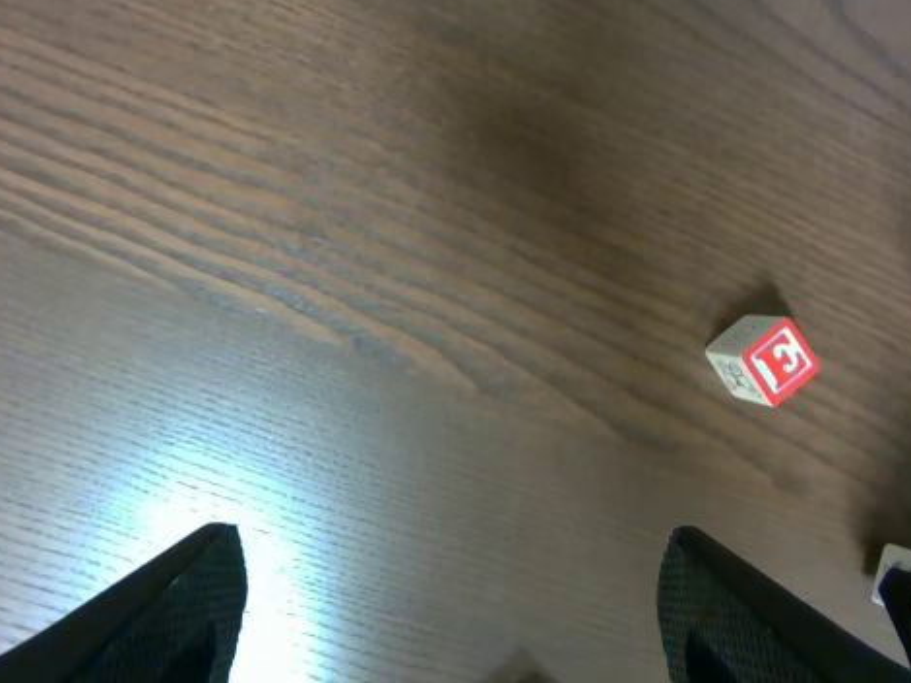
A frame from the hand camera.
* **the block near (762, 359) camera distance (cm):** 28
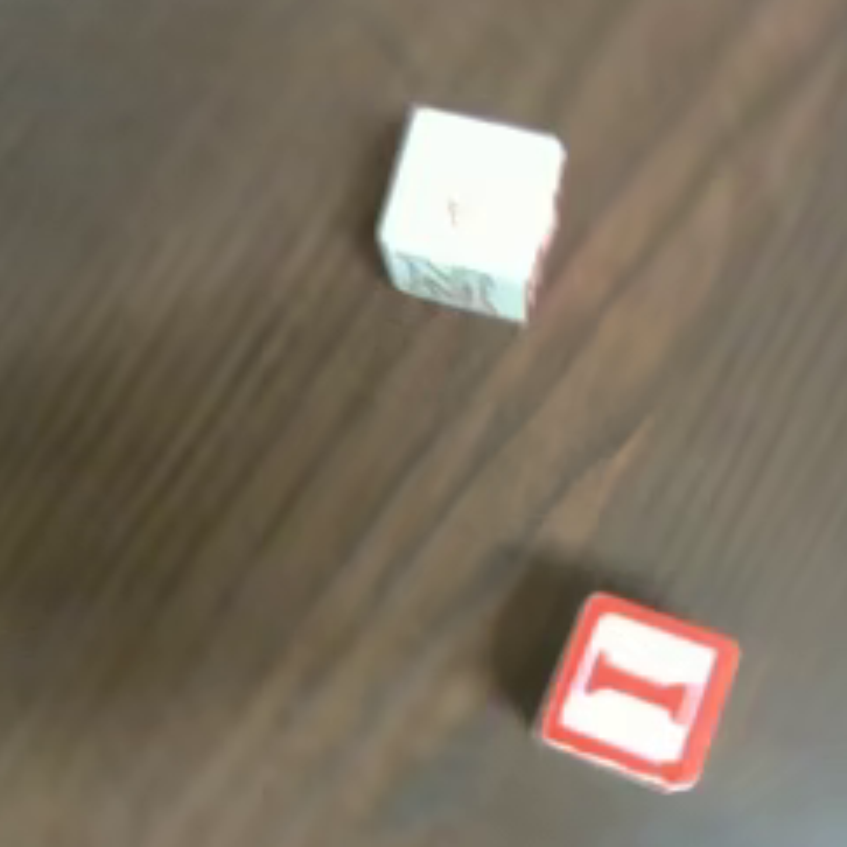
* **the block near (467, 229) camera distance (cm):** 22
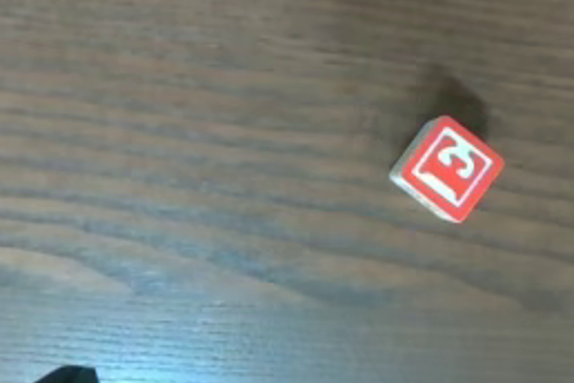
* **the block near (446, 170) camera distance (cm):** 27
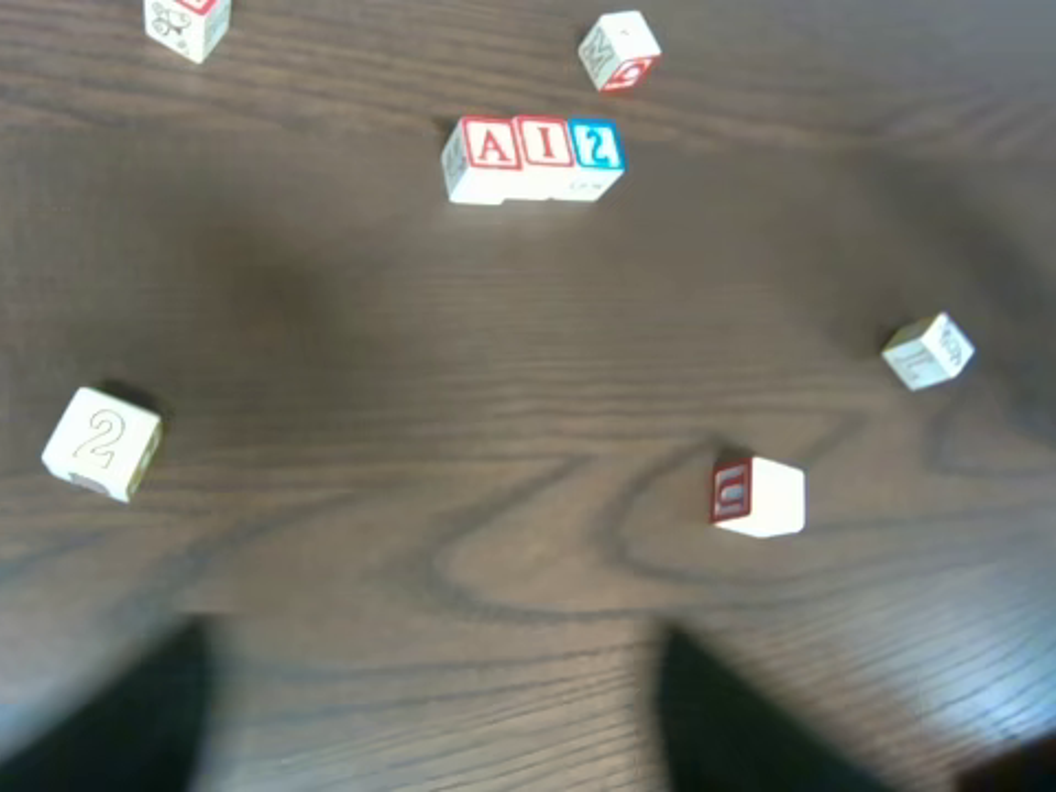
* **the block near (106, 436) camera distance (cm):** 25
